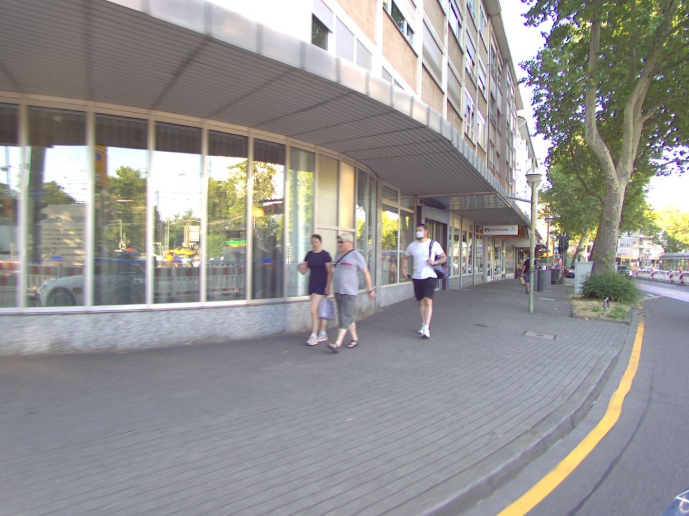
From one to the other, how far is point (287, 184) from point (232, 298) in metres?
1.92

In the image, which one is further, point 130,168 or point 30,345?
point 130,168

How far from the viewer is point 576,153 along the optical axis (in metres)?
30.8

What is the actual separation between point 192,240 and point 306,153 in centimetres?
252

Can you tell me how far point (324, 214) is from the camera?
8.37 m

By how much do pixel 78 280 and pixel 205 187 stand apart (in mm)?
2112

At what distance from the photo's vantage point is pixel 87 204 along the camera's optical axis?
18.9 feet

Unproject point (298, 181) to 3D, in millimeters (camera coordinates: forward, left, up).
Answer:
(8090, 790, 1235)

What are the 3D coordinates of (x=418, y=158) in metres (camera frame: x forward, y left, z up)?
(9.56, -1.41, 1.87)

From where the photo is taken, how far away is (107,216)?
20.2 feet

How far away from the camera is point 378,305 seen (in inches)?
450

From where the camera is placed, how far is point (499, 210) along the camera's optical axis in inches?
804

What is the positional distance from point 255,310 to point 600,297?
47.0ft

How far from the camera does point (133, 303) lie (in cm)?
626

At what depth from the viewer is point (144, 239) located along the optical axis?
625 cm

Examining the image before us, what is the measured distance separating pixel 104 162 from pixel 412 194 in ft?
33.5

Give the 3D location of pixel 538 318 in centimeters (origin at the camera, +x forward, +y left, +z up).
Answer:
(1208, -463, -140)

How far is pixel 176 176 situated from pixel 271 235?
178 cm

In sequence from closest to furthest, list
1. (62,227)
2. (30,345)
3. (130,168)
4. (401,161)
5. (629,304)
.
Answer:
(30,345) → (62,227) → (130,168) → (401,161) → (629,304)

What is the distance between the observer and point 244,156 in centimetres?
729

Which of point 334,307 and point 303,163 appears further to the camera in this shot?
point 303,163

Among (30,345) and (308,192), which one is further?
(308,192)

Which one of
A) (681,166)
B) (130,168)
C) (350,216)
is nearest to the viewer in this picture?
(130,168)
